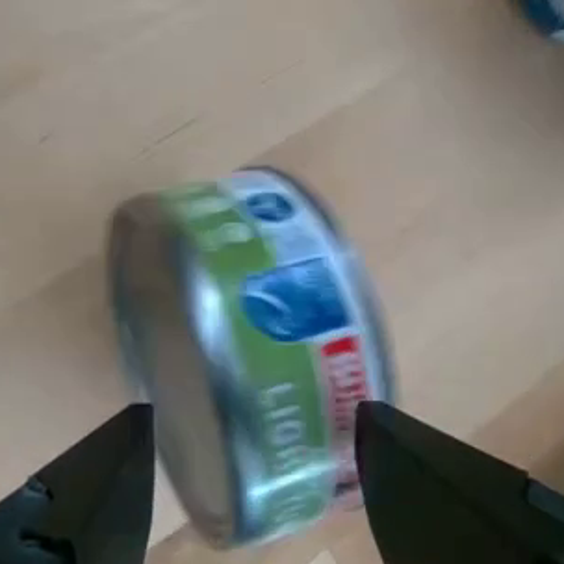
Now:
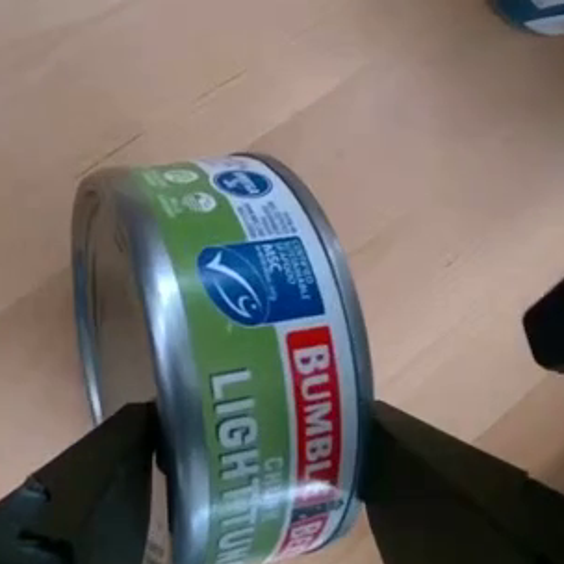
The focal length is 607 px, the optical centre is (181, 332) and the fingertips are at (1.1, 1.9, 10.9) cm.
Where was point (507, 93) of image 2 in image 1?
[530, 96]
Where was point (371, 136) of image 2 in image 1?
[400, 134]
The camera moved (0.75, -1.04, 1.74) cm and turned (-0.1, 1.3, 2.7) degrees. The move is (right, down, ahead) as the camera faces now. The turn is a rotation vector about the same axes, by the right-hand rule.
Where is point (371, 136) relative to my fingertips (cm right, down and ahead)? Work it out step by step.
Match in image 1: (400, 134)
Lens distortion: small, but the point shifts too little to triangulate reliably
Depth ≈ 18.5 cm
Right of the camera = (x - centre x) × depth / focal length = (371 - 181) × 18.5 / 607 = 5.8 cm
Down from the camera = (y - centre y) × depth / focal length = (136 - 332) × 18.5 / 607 = -6.0 cm
From the fingertips = (right, down, depth) - fingertips = (5.8, -6.0, 18.5) - (1.1, 1.9, 10.9) = (4.7, -7.9, 7.6) cm
Between the fingers? no
